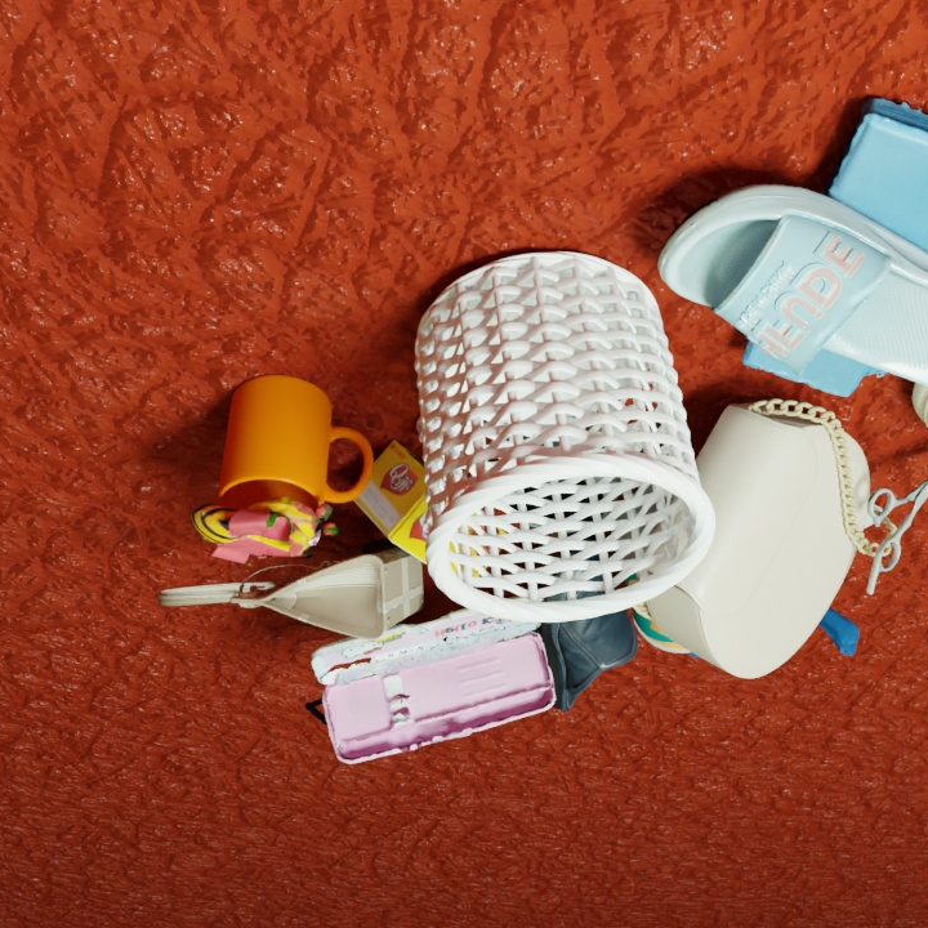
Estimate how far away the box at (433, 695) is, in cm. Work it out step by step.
Endpoints: (322, 712), (547, 655)
True size: about 19.9 cm
Apparent size = sqrt((547 - 322)^2 + (712 - 655)^2) = 232 px
Focal length: about 1180 px
Distance from the camera = focal length * true size / apparent size = 1180 * 19.9 / 232 = 101.2 cm
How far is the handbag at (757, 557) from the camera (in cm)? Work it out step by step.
Endpoints: (807, 418), (719, 668)
True size: about 21.2 cm
Apparent size = sqrt((807 - 719)^2 + (668 - 418)^2) = 265 px
Distance from the camera = focal length * true size / apparent size = 1180 * 21.2 / 265 = 94.4 cm
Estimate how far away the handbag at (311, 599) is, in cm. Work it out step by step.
Endpoints: (161, 605), (418, 560)
True size: about 21.0 cm
Apparent size = sqrt((418 - 161)^2 + (605 - 560)^2) = 261 px
Distance from the camera = focal length * true size / apparent size = 1180 * 21.0 / 261 = 94.9 cm
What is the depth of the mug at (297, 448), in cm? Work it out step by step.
Endpoints: (223, 456), (374, 456)
True size: about 11.6 cm
Apparent size = 374 - 223 = 151 px
Distance from the camera = focal length * true size / apparent size = 1180 * 11.6 / 151 = 90.6 cm
